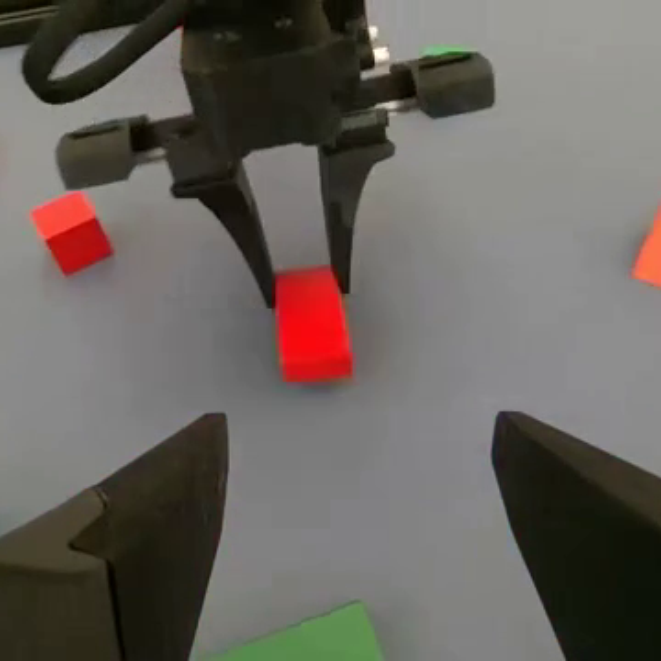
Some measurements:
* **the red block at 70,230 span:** 39 mm
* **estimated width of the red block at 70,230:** 28 mm
